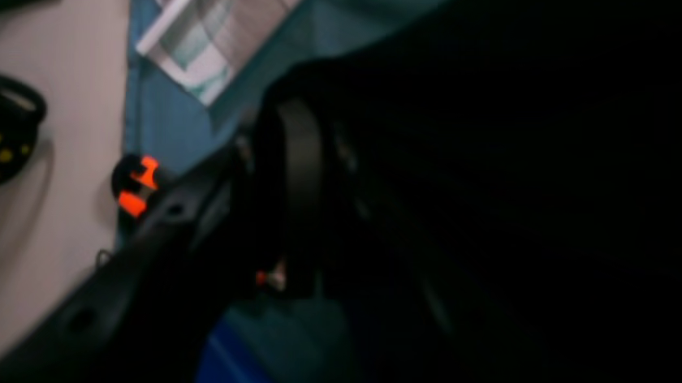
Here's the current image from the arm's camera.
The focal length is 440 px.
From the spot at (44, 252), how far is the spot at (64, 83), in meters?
About 0.160 m.
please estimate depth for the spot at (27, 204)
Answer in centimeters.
The camera is 35.0 cm from the spot at (27, 204).
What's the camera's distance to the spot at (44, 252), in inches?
Somewhere near 12.9 in.
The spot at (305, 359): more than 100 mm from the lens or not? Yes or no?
yes
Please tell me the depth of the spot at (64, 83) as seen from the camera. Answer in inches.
Depth: 15.0 in.
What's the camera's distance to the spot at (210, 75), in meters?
0.326 m.
